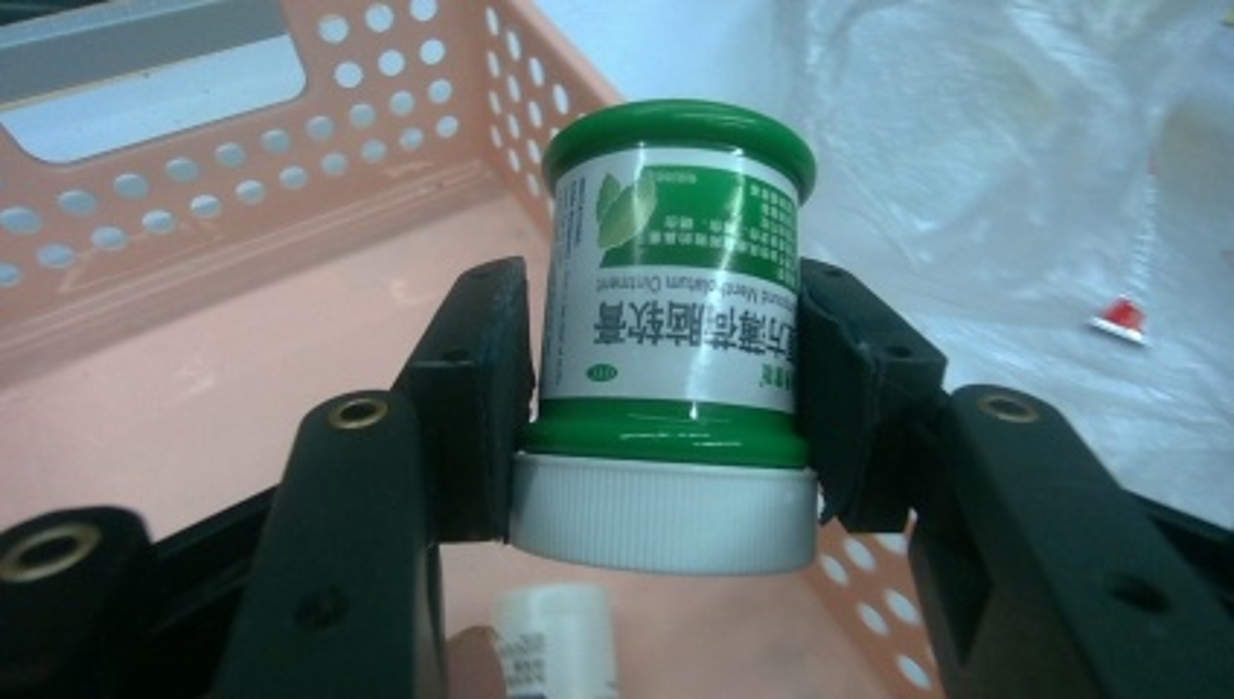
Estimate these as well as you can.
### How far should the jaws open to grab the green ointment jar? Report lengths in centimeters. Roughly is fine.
I'd say 4 centimeters.

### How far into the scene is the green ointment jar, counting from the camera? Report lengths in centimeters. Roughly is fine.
Around 8 centimeters.

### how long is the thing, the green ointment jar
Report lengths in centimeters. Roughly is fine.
It's 6 centimeters long.

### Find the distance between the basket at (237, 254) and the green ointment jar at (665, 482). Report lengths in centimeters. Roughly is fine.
Roughly 22 centimeters.

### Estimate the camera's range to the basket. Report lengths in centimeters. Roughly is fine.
Around 23 centimeters.

